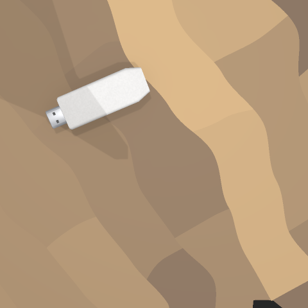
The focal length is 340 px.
Before approaching the plug, the arm must first move 5 mm left and 60 mm up.
Along the gripper's pointing direction, the plug lies ahead of the fingertips by 55 mm.
